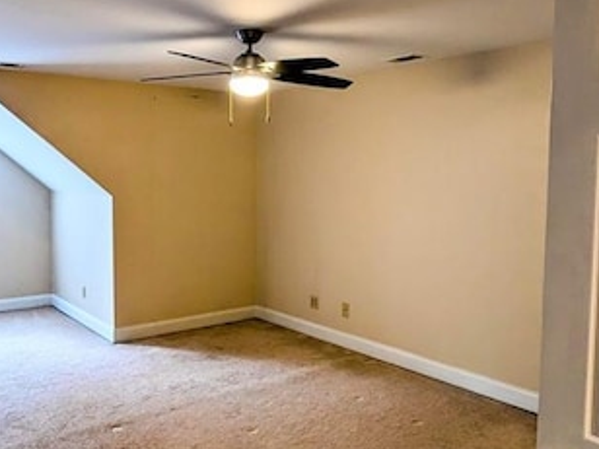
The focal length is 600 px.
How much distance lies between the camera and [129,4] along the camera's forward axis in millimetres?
2659

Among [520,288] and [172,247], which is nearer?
[520,288]

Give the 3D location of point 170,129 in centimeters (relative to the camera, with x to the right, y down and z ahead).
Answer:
(-117, -86, 528)

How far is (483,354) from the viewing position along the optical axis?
13.3 feet

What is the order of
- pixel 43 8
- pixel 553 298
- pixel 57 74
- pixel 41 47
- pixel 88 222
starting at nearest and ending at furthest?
1. pixel 553 298
2. pixel 43 8
3. pixel 41 47
4. pixel 57 74
5. pixel 88 222

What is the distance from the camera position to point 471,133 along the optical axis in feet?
13.2

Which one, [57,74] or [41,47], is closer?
[41,47]

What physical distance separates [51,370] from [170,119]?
2.34m

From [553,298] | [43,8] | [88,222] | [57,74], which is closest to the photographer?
[553,298]

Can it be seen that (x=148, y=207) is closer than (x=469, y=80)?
No

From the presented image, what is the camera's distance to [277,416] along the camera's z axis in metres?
3.64

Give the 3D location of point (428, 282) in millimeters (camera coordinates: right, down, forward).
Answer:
(914, 414, 4364)

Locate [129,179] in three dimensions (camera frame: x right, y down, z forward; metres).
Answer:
(-1.48, -0.39, 5.06)

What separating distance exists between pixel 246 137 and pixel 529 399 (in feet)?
11.0

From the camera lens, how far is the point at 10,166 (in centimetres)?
603

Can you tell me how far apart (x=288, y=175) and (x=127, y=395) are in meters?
2.47

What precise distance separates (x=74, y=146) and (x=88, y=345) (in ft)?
5.51

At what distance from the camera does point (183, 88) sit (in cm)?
529

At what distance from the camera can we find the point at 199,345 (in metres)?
5.05

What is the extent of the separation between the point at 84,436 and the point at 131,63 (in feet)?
8.05

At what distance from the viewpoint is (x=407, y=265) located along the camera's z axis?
4508mm

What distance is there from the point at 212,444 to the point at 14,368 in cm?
200

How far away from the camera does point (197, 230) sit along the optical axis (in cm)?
551
